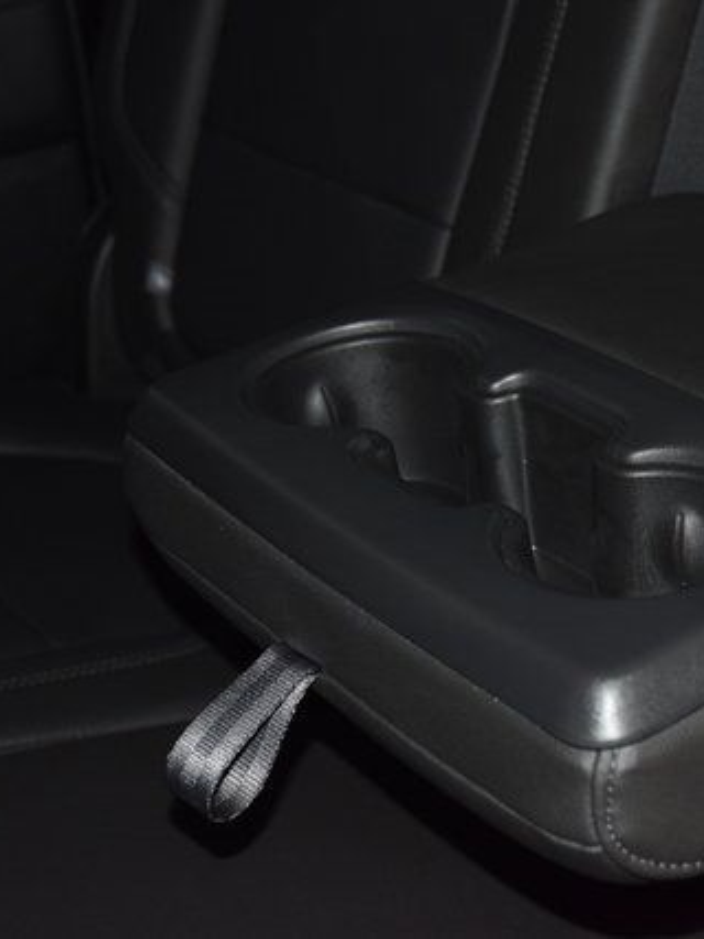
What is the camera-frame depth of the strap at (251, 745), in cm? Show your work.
Edges: (302, 657), (189, 808)
Actual size across the line of sight ~ 6.4 cm
Size in the image = sqrt((302 - 189)**2 + (808 - 657)**2) = 189 px
Focal length ~ 1990 px
Distance from the camera = focal length * actual size / size in the image = 1990 * 6.4 / 189 = 67.4 cm
